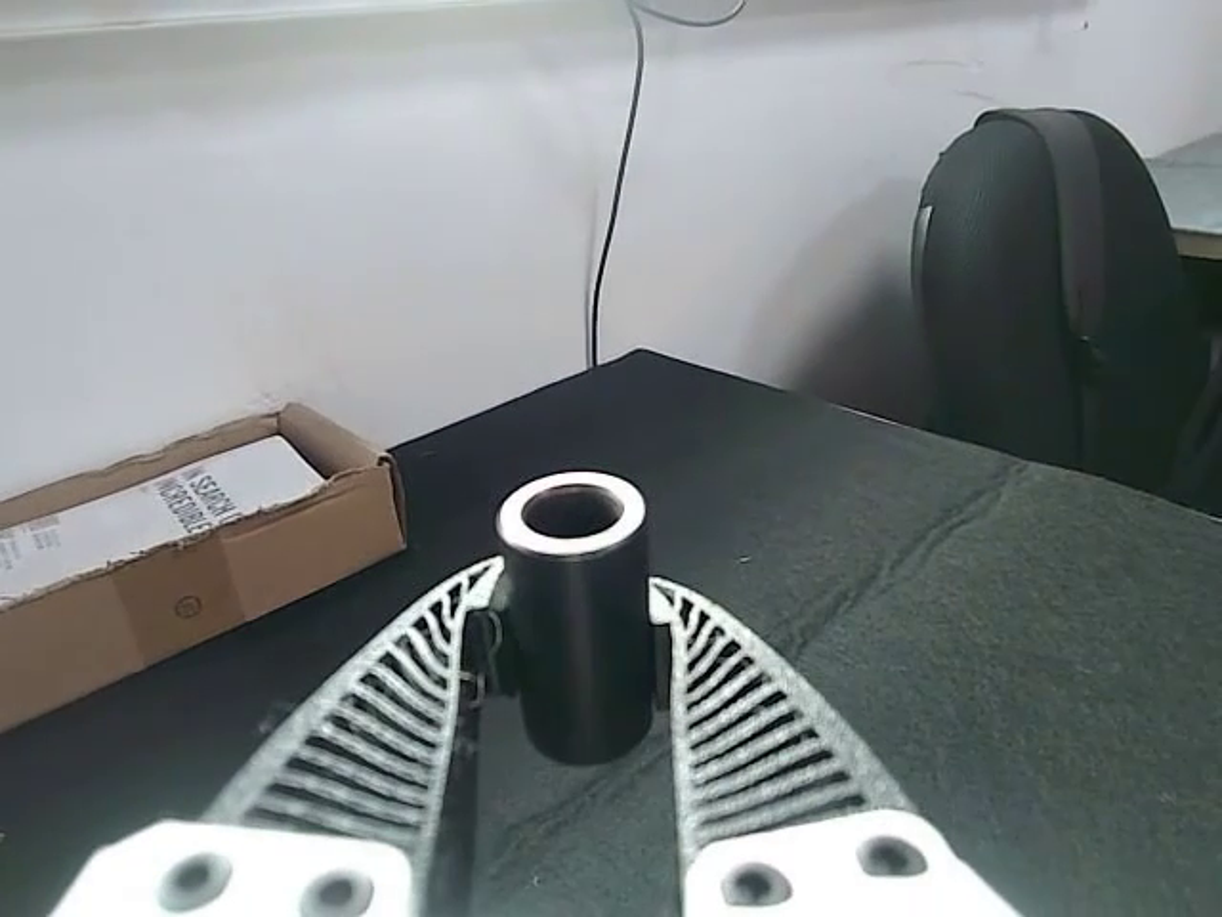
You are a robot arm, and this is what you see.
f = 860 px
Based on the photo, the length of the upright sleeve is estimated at 4.3 centimetres.
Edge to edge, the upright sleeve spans 2.2 centimetres.
